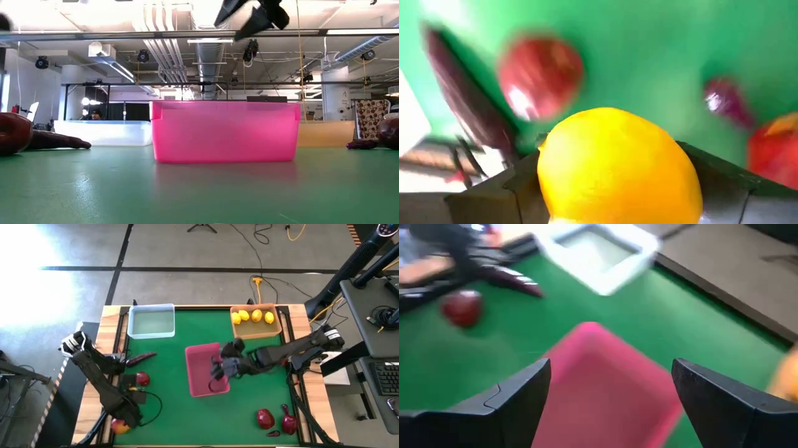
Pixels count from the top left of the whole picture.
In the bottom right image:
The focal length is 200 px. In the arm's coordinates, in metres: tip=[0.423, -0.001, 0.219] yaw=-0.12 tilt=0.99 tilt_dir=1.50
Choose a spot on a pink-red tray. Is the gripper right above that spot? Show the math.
Pink-red tray: at (604, 379)
Spot straight below the gripper: (615, 440)
Offset right in the picture: about -0.014 m
Offset up in the picture: about 0.093 m
Picture right, in the arm's axes = (cos(yaw), sin(yaw)) = (cos(-0.12), sin(-0.12)) = (0.993, -0.120)
Picture up, in the arm's axes = (-sin(yaw), cos(yaw)) = (0.120, 0.993)
Move = offset right * picture right + offset up * picture up = -0.014 * (0.993, -0.120) + 0.093 * (0.120, 0.993) = (-0.003, 0.094) m
New position = tip + move = (0.423, -0.001) + (-0.003, 0.094) = (0.420, 0.093) m
Distance to move = sqrt((-0.003)^2 + 0.094^2) = 0.094 m
Lined up (within 0.02 m)? 0.094 >= 0.02, so no
